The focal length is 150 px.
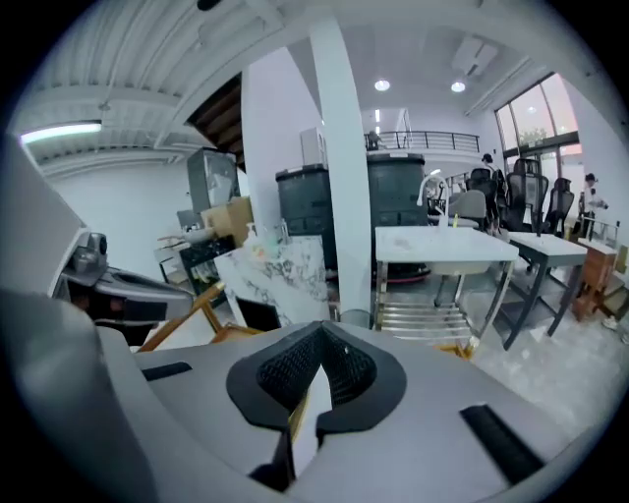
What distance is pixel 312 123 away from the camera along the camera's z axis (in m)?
2.333

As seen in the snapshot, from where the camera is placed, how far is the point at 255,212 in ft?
4.275

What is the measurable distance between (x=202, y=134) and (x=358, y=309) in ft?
10.679

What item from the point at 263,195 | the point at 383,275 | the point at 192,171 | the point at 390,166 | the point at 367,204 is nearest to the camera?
the point at 383,275

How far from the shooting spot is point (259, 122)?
3.744 ft

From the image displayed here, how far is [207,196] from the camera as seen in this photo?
5.032 ft

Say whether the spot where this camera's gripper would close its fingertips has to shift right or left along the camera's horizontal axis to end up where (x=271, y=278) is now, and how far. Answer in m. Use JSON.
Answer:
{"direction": "left", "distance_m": 0.195}

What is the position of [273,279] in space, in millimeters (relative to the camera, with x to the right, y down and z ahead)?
(-194, 115, 573)

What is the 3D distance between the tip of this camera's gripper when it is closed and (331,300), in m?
1.062

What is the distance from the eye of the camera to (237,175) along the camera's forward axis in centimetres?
189.9

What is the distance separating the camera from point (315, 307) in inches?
33.33

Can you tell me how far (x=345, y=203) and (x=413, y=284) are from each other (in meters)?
0.900

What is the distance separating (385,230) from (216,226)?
4.755ft

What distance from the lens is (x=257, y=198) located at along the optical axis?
124.2 centimetres

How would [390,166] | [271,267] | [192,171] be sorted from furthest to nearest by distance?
[192,171]
[390,166]
[271,267]

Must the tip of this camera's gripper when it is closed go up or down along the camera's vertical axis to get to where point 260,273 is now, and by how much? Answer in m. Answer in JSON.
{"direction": "down", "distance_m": 0.042}

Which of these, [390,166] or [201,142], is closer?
[390,166]

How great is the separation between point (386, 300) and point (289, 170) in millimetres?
1285

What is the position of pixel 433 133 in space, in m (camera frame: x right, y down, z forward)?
(4.224, -4.458, 3.903)

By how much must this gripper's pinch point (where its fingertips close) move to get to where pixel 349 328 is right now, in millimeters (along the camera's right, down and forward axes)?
(26, 0, -13)

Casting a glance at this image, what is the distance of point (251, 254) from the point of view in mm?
706

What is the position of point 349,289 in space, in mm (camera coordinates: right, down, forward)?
(185, 261, 978)

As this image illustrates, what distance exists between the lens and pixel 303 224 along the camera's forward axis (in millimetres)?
1271

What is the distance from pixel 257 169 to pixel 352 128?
36.93 inches

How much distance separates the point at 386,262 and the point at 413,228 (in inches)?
18.62

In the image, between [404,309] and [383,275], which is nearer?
[383,275]

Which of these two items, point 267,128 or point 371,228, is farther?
point 267,128
